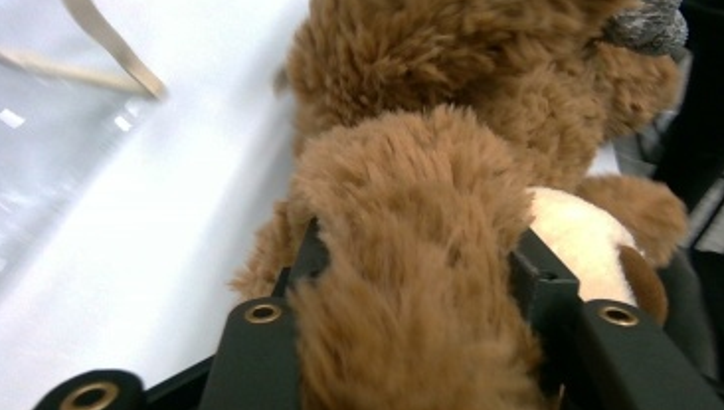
How far back is the point at (x=28, y=395) relative to the point at (x=649, y=353), as seen by the camera? Tell me briefly.
Something like 107 millimetres.
Estimate depth: the point at (x=307, y=286). Tell me briefly.
77 millimetres from the camera.
Give the 3D distance separating the point at (x=519, y=42) and the point at (x=604, y=197). Tell me briefly.
~75 millimetres
Give me the depth of the point at (x=436, y=179). Answer in a sentence.
Its depth is about 90 millimetres.
Which of the two, the point at (x=604, y=197) or the point at (x=519, y=42), is further from the camera? Tell me briefly.
Probably the point at (x=604, y=197).
How far would I have to move to get from the point at (x=436, y=179) to the point at (x=307, y=286) in a straight line? Answer in a sentence.
It's about 35 millimetres.
Need depth of the point at (x=366, y=187) from the camera. Tell me briefly.
Close to 90 millimetres.
